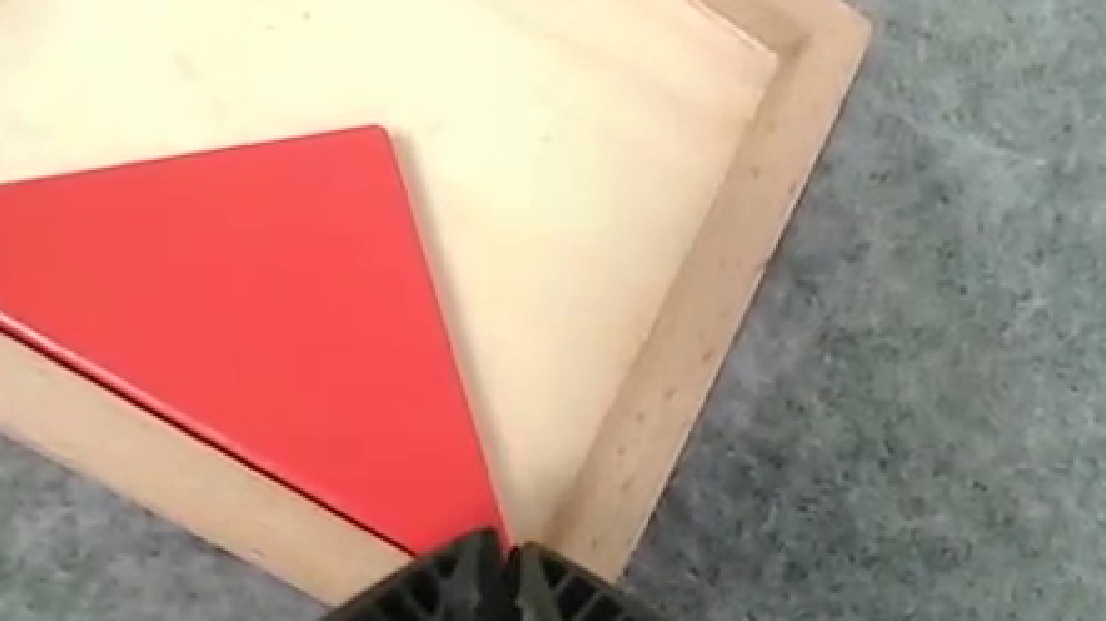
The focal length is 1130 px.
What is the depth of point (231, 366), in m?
0.146
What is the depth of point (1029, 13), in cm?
20.8
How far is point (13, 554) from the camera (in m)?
0.140
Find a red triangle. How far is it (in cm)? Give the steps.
Position in the image: (243, 289)
Edge pixels: (144, 404), (288, 140)
Span in pixels = √((288 - 144)² + (404 - 140)²) = 301 px
Real span ≈ 4.0 cm
Depth = focal length · real span / span in pixels = 1130 · 4.0 / 301 = 15.0 cm
